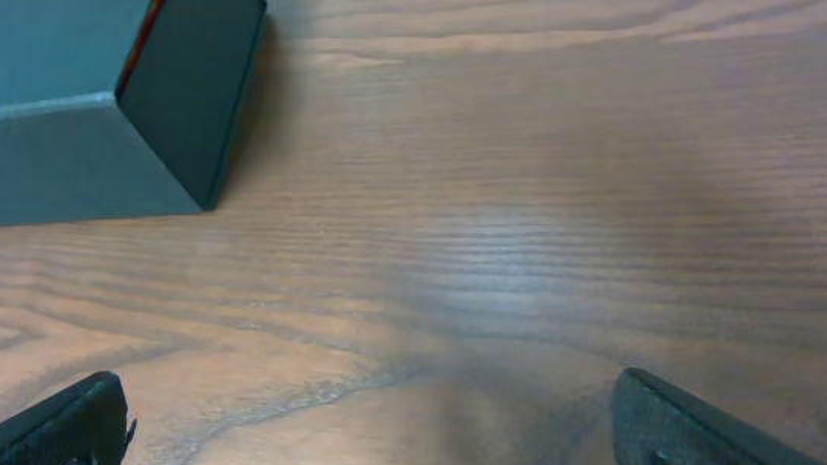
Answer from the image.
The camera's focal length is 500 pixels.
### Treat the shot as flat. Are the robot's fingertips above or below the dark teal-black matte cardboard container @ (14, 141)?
below

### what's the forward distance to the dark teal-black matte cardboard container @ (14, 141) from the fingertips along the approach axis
145 mm

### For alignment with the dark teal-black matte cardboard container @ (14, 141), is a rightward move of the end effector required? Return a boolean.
false

